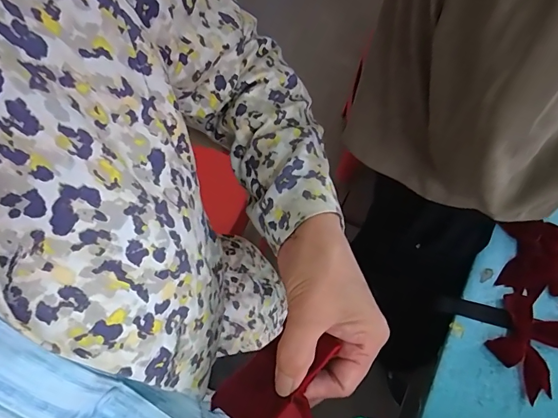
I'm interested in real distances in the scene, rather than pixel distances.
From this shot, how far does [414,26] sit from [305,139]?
7.32 inches

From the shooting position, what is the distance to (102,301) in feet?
0.596

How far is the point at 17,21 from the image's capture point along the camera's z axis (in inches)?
6.29

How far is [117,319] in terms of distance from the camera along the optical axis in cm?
18.6

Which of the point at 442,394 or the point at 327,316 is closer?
the point at 327,316

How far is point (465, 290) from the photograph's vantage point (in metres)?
0.584

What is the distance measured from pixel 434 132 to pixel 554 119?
116 millimetres

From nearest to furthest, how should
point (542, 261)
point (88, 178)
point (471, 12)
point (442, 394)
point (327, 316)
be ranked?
point (88, 178)
point (327, 316)
point (471, 12)
point (442, 394)
point (542, 261)

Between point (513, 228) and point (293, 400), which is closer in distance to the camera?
point (293, 400)

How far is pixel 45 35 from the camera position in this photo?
0.557 feet

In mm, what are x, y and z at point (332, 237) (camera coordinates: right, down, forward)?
(34, 18, 251)

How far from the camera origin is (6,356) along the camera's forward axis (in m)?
0.154

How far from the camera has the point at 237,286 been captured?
1.284ft

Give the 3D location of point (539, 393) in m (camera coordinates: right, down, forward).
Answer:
(0.341, 0.241, 0.508)

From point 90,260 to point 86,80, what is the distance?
8.2 centimetres

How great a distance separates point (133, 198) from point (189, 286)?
0.062 meters

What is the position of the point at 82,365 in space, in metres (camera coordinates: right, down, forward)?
(-0.084, 0.067, 0.173)

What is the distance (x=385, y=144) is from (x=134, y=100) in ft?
1.273

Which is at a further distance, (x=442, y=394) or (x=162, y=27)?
(x=442, y=394)

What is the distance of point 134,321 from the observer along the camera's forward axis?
0.631 feet

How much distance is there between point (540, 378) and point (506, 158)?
352 mm

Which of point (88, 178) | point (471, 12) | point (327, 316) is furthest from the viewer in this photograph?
point (471, 12)

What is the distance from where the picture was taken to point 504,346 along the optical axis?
21.04 inches
